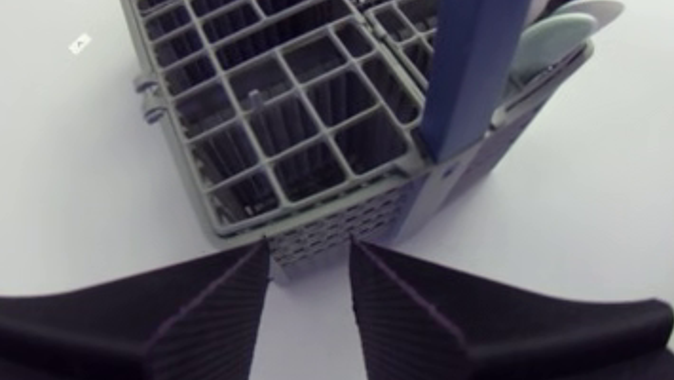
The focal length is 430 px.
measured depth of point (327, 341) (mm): 216
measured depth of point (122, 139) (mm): 257
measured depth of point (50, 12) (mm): 302
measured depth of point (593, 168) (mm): 245
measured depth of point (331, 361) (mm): 212
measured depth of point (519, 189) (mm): 242
